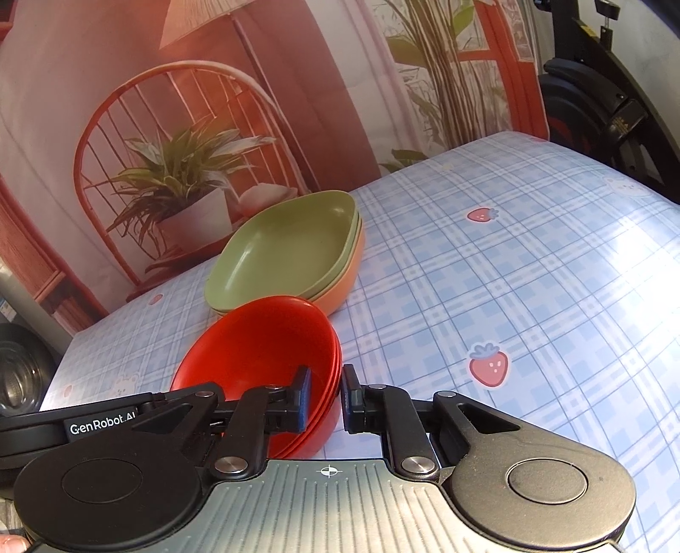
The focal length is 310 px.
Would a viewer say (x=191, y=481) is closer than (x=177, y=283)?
Yes

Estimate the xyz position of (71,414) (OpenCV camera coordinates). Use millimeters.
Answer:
(-162, 76, 144)

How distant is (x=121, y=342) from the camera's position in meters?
0.40

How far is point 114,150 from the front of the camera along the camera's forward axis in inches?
16.41

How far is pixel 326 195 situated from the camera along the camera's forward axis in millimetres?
311

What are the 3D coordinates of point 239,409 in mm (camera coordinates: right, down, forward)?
(-23, 31, 81)

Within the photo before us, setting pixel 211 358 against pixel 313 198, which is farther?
pixel 313 198

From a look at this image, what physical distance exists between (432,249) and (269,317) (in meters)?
0.16

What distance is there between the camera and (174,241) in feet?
1.82

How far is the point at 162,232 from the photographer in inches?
21.11

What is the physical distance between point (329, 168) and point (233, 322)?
16.41 inches

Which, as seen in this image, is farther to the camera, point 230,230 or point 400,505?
point 230,230

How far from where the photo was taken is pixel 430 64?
0.41m

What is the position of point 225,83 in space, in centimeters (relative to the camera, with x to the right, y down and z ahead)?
(-15.4, -32.9, 39.5)

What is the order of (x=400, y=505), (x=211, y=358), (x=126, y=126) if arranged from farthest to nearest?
1. (x=126, y=126)
2. (x=211, y=358)
3. (x=400, y=505)

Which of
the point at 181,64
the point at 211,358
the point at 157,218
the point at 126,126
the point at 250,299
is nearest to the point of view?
the point at 211,358

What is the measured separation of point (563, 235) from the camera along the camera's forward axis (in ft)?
0.69

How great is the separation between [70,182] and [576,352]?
0.74 metres

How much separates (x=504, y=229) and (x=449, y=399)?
0.726ft

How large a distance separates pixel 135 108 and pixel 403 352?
528 mm

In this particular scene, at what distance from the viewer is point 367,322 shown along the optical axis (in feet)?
0.79

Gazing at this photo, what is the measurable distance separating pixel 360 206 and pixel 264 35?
1.032 ft

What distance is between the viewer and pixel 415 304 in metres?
0.23
